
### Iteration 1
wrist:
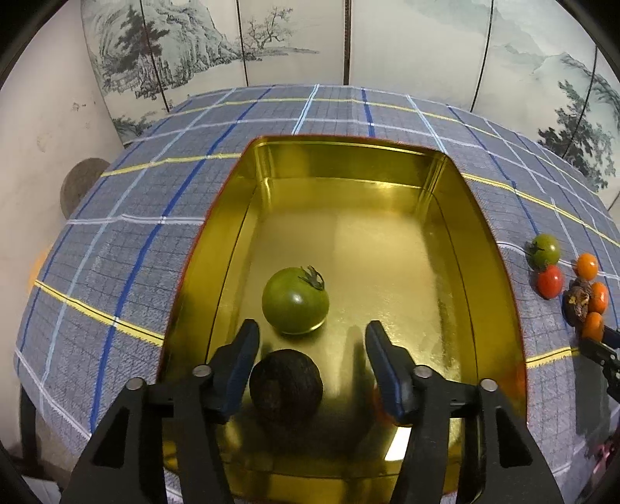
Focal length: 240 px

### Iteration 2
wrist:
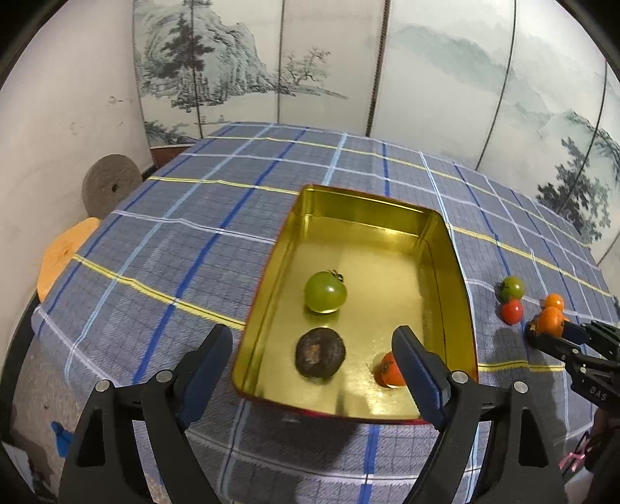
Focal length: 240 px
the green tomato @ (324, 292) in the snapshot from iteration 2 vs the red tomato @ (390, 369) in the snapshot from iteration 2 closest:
The red tomato.
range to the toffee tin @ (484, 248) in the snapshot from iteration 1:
5.0 in.
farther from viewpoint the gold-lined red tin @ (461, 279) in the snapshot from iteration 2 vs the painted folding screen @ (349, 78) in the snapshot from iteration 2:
The painted folding screen.
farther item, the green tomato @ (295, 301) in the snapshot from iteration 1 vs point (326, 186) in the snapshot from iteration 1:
Point (326, 186) in the snapshot from iteration 1.
